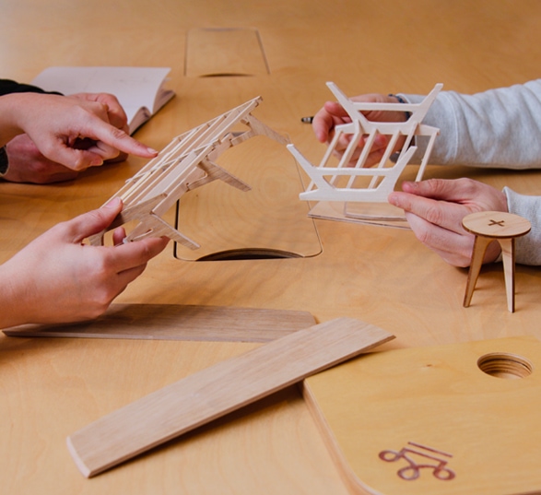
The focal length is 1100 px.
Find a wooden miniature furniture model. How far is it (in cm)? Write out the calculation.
Location: (183, 172)
Endpoints: (93, 244), (261, 100)
Size in pixels = sqrt((261 - 93)**2 + (244 - 100)**2) = 221 px
Actual size ~ 23.9 cm
Depth = focal length * actual size / size in pixels = 1100 * 23.9 / 221 = 119.0 cm
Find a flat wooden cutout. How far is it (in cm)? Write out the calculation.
Location: (217, 393)
Endpoints: (73, 456), (374, 326)
Size in pixels = sqrt((374 - 73)**2 + (456 - 326)**2) = 328 px
Actual size ~ 30.5 cm
Depth = focal length * actual size / size in pixels = 1100 * 30.5 / 328 = 102.3 cm
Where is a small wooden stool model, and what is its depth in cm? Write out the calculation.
Location: (486, 236)
Endpoints: (466, 307), (498, 211)
Size in pixels = sqrt((498 - 466)**2 + (307 - 211)**2) = 101 px
Actual size ~ 10.5 cm
Depth = focal length * actual size / size in pixels = 1100 * 10.5 / 101 = 114.4 cm
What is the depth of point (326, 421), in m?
0.990
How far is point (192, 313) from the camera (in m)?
1.178
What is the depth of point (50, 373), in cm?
108.5
